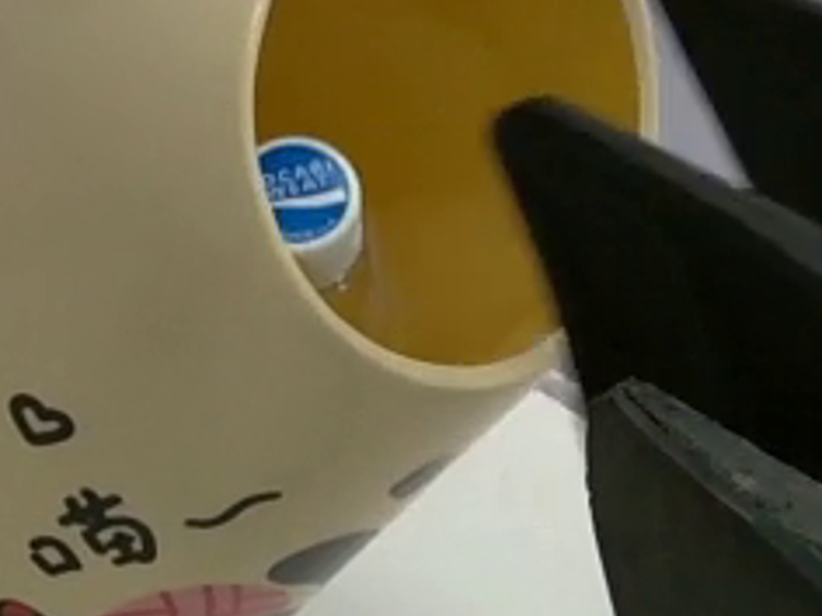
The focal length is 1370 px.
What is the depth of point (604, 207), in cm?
22.2
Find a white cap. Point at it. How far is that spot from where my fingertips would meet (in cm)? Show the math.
Where the fingertips would meet: at (209, 413), depth: about 14.9 cm
White cap: at (311, 189), depth: about 29.7 cm
Forward = object depth - fingertip depth = 29.7 - 14.9 = 14.8 cm
Right of the fingertips: about 1.6 cm
Down from the fingertips: about -3.2 cm
Total distance = sqrt(forward^2 + right^2 + down^2) = sqrt(14.8^2 + 1.6^2 + (-3.2)^2) = 15.2 cm
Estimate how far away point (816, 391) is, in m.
0.208
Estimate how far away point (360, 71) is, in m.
0.410
